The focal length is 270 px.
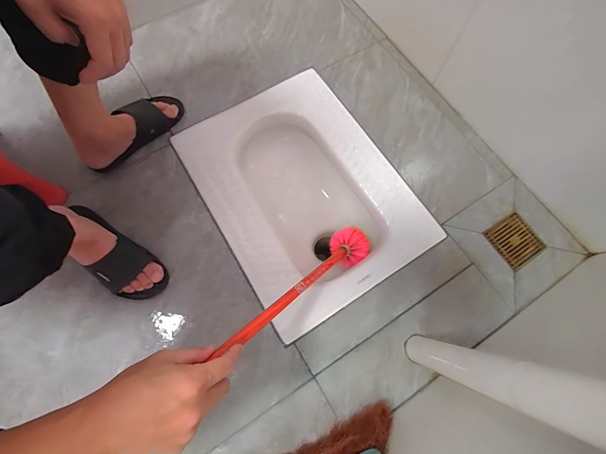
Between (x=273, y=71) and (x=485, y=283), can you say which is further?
(x=273, y=71)

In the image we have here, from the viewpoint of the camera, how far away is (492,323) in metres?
0.54

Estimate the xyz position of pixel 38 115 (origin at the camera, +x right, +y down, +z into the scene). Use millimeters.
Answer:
(-658, -277, 681)

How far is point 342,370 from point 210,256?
1.149ft

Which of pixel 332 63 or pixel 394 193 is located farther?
pixel 332 63

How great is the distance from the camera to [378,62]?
73.9cm

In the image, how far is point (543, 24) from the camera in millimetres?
501

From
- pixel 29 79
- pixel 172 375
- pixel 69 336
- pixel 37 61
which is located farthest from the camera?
pixel 29 79

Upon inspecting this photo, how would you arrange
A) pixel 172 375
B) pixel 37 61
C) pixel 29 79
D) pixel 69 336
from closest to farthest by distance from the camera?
pixel 172 375
pixel 37 61
pixel 69 336
pixel 29 79

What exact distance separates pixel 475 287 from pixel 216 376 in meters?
0.53

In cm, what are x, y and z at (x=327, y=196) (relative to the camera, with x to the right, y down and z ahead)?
(6.4, -8.0, 71.2)

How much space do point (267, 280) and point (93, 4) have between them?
46.8 centimetres

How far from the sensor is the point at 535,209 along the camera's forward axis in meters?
0.63

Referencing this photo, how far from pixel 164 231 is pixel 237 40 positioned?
0.56m

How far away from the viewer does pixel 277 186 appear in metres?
0.69

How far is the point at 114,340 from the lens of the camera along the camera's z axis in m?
0.52

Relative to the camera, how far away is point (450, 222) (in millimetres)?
625

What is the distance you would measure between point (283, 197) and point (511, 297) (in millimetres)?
542

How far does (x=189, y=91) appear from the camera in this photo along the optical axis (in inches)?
27.40

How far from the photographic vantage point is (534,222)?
0.62m

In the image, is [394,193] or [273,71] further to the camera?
[273,71]

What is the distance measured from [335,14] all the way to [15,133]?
2.900 ft

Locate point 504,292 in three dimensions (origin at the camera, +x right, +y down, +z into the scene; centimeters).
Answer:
(41.5, 13.6, 56.4)
